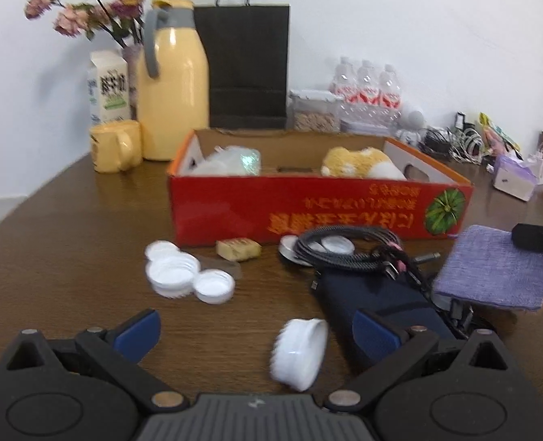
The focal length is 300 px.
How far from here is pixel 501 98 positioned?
2.509 feet

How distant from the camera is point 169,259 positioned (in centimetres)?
23.3

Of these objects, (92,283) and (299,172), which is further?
(299,172)

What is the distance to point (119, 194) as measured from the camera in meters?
0.389

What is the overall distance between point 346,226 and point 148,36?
1.377ft

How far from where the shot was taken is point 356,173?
0.409 meters

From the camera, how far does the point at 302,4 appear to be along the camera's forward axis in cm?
62.8

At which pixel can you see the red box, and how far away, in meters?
[316,213], 0.277 meters

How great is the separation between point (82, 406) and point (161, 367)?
128 mm

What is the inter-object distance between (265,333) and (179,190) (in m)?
0.137

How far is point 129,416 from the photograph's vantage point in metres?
0.047

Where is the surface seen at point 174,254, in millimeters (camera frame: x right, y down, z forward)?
(-81, 28, 241)

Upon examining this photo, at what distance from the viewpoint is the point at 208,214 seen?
0.861ft

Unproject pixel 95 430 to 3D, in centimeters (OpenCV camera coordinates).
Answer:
(-3.4, 4.0, 4.0)

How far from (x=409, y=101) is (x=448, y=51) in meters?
0.229

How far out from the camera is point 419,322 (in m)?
0.163

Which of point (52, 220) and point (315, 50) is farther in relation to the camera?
point (315, 50)

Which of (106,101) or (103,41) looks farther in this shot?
(103,41)
